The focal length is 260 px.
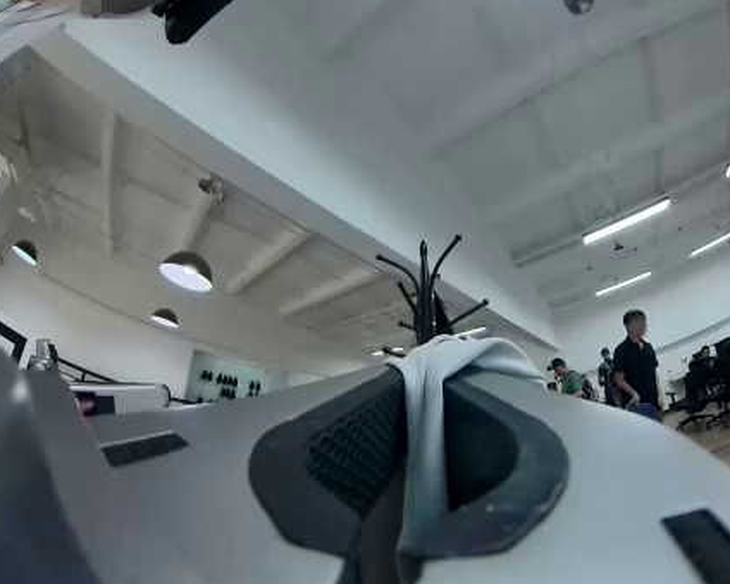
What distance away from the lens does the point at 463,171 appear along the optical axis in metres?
2.72

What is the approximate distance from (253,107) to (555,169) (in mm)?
3303

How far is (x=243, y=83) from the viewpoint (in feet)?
3.68

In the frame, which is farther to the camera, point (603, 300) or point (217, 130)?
point (603, 300)

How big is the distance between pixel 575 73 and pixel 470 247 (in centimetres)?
218.7

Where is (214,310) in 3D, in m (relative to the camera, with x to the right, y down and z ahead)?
(-3.377, 0.514, 5.740)

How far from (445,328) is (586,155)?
128.03 inches

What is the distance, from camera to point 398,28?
1442 mm

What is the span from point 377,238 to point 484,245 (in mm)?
2122

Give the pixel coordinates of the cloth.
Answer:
(424,438)

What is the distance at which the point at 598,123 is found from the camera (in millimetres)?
1755

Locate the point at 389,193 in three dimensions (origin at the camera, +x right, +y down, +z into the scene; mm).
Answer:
(175, -737, 1862)

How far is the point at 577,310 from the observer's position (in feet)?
15.46

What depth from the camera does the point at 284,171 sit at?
1.20 m

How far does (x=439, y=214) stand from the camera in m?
2.39

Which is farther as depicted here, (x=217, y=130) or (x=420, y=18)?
(x=420, y=18)

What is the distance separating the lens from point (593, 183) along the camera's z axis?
2418 millimetres

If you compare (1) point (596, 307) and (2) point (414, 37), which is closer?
(2) point (414, 37)
